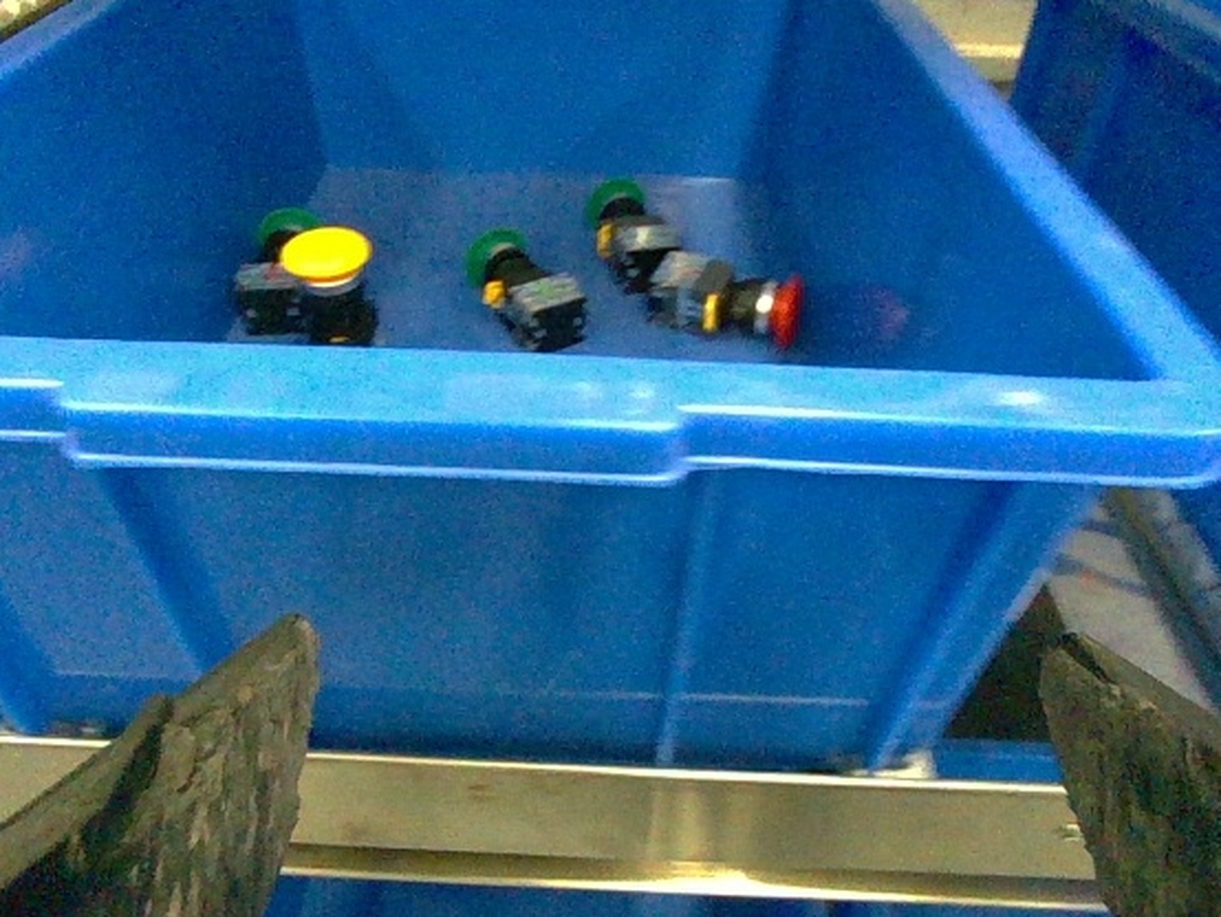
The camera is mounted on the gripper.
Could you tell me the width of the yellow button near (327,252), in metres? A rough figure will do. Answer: Roughly 0.04 metres
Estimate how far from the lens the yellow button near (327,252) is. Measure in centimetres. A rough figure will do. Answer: Roughly 42 centimetres
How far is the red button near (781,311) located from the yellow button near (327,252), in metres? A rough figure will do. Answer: Roughly 0.22 metres
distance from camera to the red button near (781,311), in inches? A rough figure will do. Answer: Roughly 18 inches
